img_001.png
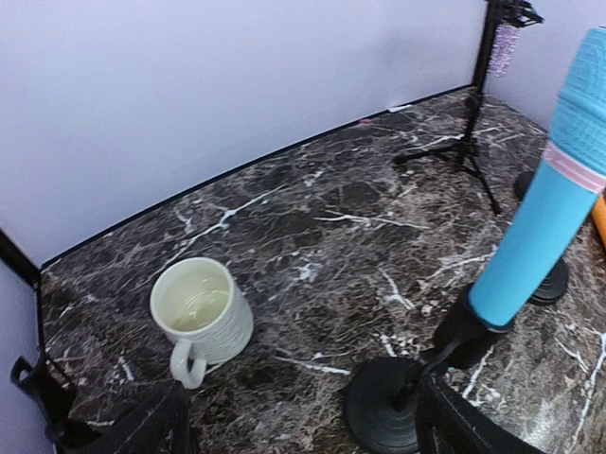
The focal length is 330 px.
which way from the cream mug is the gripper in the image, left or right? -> right
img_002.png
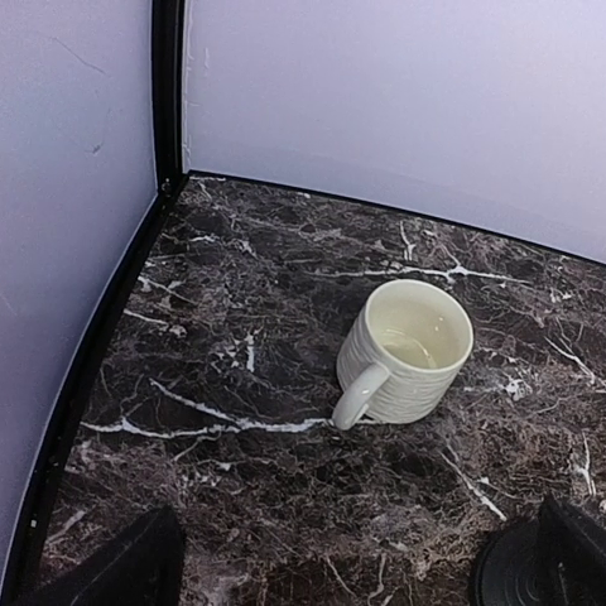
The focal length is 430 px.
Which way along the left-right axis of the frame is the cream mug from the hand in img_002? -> right
